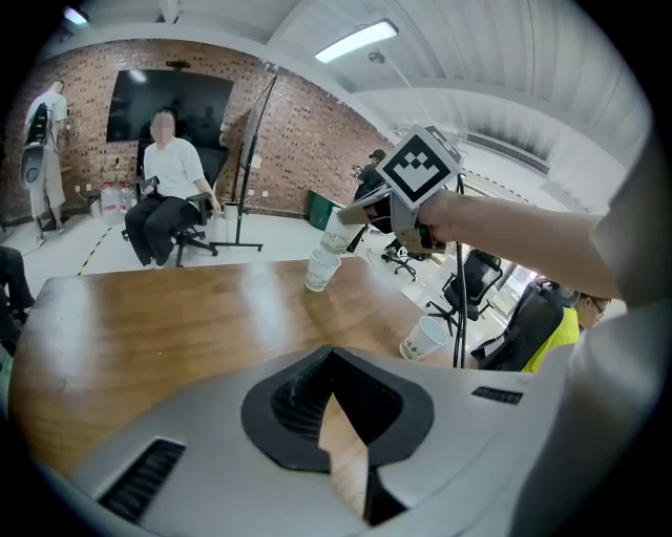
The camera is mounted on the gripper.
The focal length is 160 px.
Does point (x=255, y=252) lie beyond 200 inches of the camera? Return a boolean.
Answer:
False
Is the standing cup at (x=318, y=271) more distant from the camera than 18 inches? Return a boolean. Not visible? Then just say "None".
Answer:
False.
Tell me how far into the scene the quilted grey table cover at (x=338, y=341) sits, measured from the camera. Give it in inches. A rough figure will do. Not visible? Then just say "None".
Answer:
None
I need to know if the held cup is closer than 6 inches to the camera. Return a boolean. Not visible? Then just say "None".
Answer:
False.
